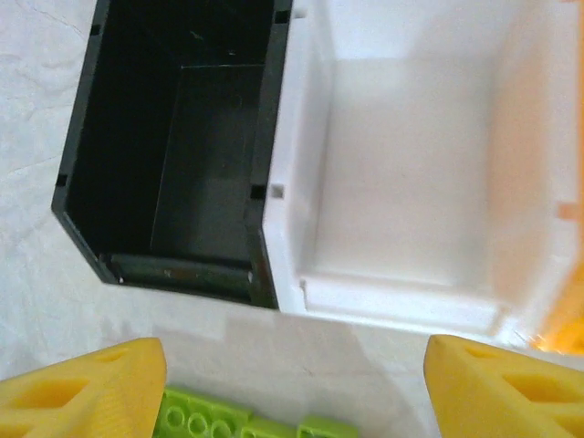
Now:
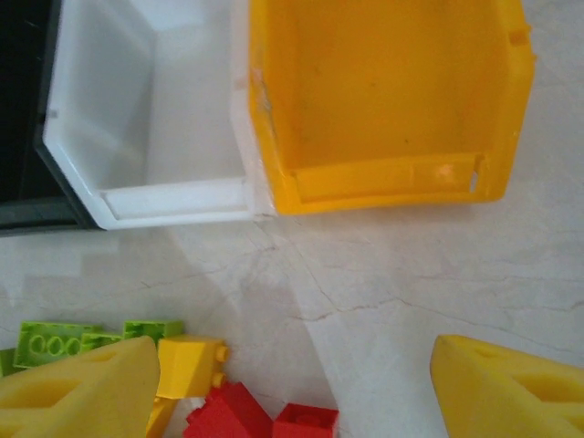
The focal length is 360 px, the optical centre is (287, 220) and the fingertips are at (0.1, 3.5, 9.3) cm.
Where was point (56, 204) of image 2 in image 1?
[230, 273]
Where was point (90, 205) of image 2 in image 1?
[282, 291]
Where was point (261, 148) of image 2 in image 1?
[568, 292]
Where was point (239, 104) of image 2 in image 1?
[565, 241]
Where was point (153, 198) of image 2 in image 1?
[368, 298]
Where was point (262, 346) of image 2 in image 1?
out of view
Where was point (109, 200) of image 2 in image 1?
[308, 289]
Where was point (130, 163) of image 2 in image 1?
[310, 228]
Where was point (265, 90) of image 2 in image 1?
out of view
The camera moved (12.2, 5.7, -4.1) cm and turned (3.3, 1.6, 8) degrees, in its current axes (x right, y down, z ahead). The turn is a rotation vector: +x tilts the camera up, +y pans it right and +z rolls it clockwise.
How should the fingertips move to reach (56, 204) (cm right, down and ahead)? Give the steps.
Match in image 1: (230, 273)
Lens distortion: small
Without the rotation = (230, 273) rotated by (-3.3, -1.6, -8) degrees = (229, 303)
Disparity in x = 229 - 56 = 173 px
Pixels from centre = 229 - 287 = -58 px
Depth = (focal length * move right - pixels from centre * move ahead) / disparity = (360 * 12.2 - (-58) * (-4.1)) / 173 = (4392 - 237.8) / 173 = 4154.2 / 173 = 24.0 cm
Right of the camera: about -15.6 cm
Down from the camera: about -1.0 cm
Offset = (right, down, depth) - fingertips = (-15.6, -1.0, 24.0) - (0.1, 3.5, 9.3) = (-15.7, -4.5, 14.7) cm
Between the fingers? no
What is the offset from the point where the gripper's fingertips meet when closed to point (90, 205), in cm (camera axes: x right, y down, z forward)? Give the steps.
Match in image 1: (282, 291)
Lens distortion: small
Without the rotation = (282, 291) rotated by (-3.3, -1.6, -8) degrees = (283, 313)
Disparity in x = 283 - 90 = 193 px
Pixels from centre = 283 - 287 = -4 px
Depth = (focal length * move right - pixels from centre * move ahead) / disparity = (360 * 12.2 - (-4) * (-4.1)) / 193 = (4392 - 16.4) / 193 = 4375.6 / 193 = 22.7 cm
Right of the camera = (x - centre x) * depth / focal length = (90 - 287) * 22.7 / 360 = -12.4 cm
Down from the camera = (y - centre y) * depth / focal length = (205 - 220) * 22.7 / 360 = -0.9 cm
Offset = (right, down, depth) - fingertips = (-12.4, -0.9, 22.7) - (0.1, 3.5, 9.3) = (-12.5, -4.4, 13.4) cm
Between the fingers? no
